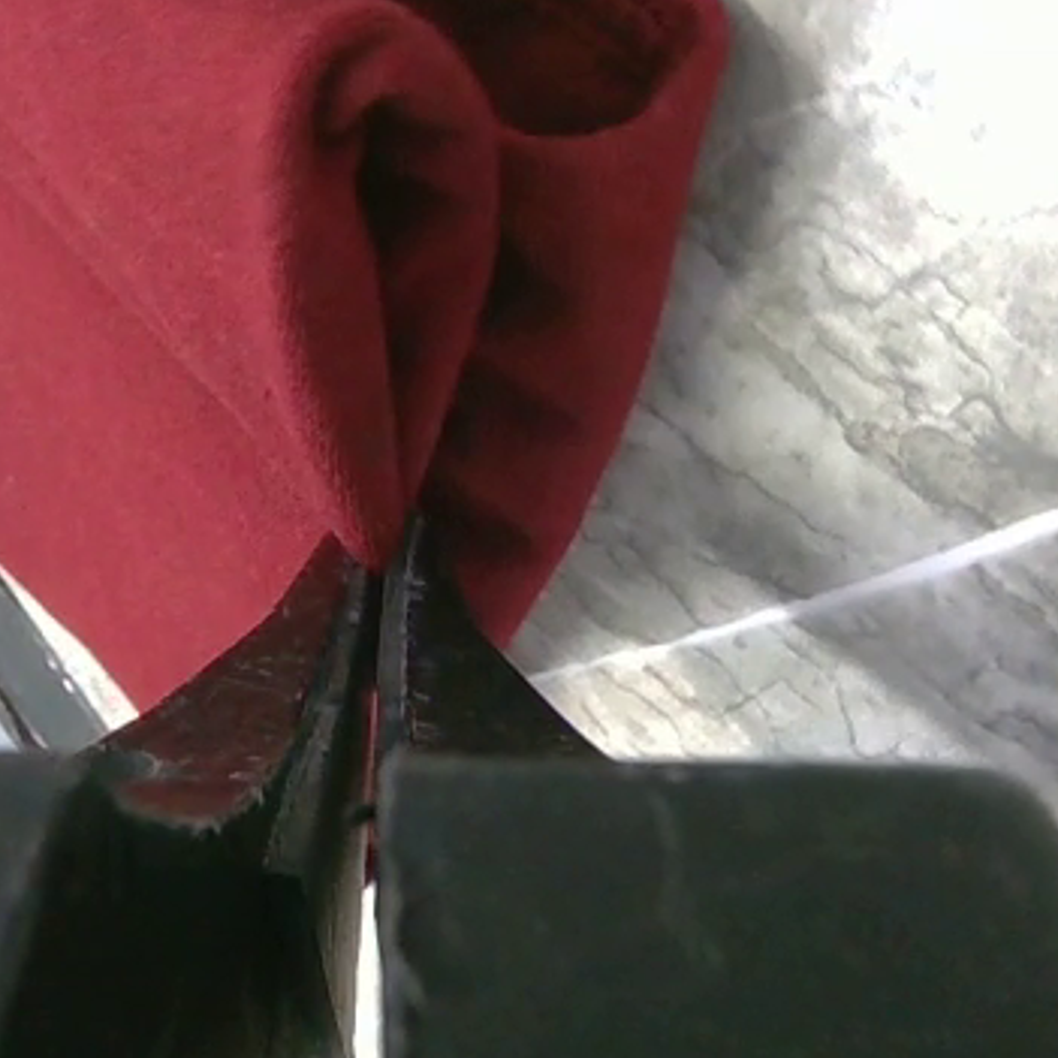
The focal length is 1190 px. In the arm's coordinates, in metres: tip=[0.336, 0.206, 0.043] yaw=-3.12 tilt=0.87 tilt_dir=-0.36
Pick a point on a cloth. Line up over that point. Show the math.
Cloth: at (194, 137)
Spot straight below the gripper: (453, 507)
Error right in the picture ~ -0.018 m
Error up in the picture ~ 0.051 m
Picture right, in the arm's axes = (cos(yaw), sin(yaw)) = (cos(-3.12), sin(-3.12)) = (-1.000, -0.022)
Picture up, in the arm's axes = (-sin(yaw), cos(yaw)) = (0.022, -1.000)
Move = error right * picture right + error up * picture up = -0.018 * (-1.000, -0.022) + 0.051 * (0.022, -1.000) = (0.019, -0.051) m
New position = tip + move = (0.336, 0.206) + (0.019, -0.051) = (0.355, 0.155) m
Length of the move = sqrt(0.019**2 + (-0.051)**2) = 0.054 m
Already lined up (within 0.02 m)? 0.054 >= 0.02, so no
